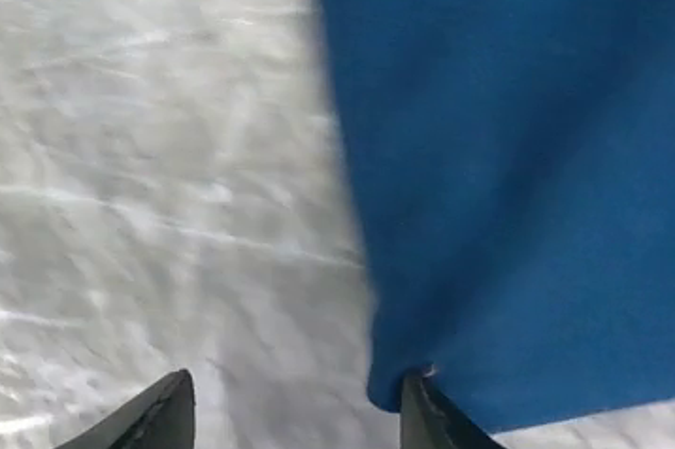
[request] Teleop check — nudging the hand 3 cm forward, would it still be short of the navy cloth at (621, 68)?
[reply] Yes.
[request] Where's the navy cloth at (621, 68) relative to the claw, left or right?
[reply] Should be right.
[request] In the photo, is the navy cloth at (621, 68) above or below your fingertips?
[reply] In the photo, the navy cloth at (621, 68) is above the fingertips.
